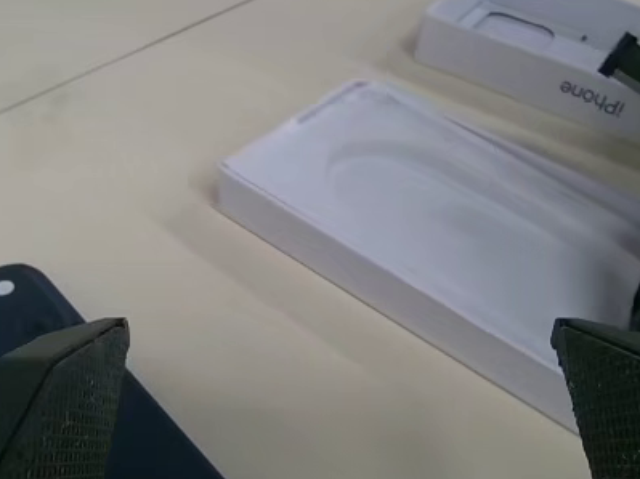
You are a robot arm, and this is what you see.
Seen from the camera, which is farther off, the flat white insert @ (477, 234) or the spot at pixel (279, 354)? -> The flat white insert @ (477, 234)
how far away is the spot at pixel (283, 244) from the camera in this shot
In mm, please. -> Approx. 227 mm
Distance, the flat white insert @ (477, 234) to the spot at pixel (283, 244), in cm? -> Approx. 7.2 cm
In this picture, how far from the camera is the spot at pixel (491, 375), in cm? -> Approx. 19.3 cm
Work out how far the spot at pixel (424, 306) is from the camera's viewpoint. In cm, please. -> Approx. 20.2 cm
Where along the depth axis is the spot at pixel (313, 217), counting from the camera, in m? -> Approx. 0.221 m
